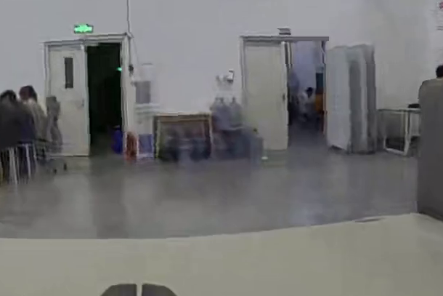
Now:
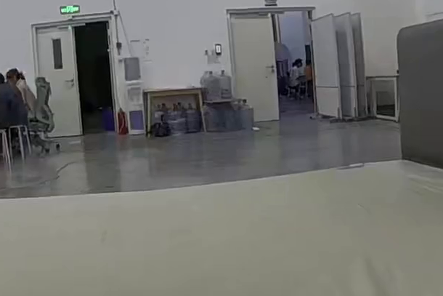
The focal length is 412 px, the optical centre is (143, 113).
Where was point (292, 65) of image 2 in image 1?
[302, 92]
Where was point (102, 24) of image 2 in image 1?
[115, 45]
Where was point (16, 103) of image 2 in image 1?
[25, 122]
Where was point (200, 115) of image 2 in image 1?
[209, 142]
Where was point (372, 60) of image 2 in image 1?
[384, 92]
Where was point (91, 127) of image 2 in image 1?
[99, 148]
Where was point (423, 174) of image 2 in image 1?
[438, 234]
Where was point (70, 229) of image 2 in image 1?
[83, 283]
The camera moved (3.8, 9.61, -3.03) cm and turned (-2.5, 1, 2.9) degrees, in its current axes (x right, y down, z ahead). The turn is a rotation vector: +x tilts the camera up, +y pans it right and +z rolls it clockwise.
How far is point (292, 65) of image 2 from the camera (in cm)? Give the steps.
Same point in image 1: (302, 92)
Lens distortion: too large to triangulate
Depth by eye: about 830.2 cm
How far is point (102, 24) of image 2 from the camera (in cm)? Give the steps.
Same point in image 1: (115, 45)
Lens distortion: small
Without the rotation = (115, 45) rotated by (2.5, -1, -2.9) degrees = (104, 28)
Shift in y = 28 - 24 = 4 px, too small to triangulate
Depth by eye: about 750.8 cm
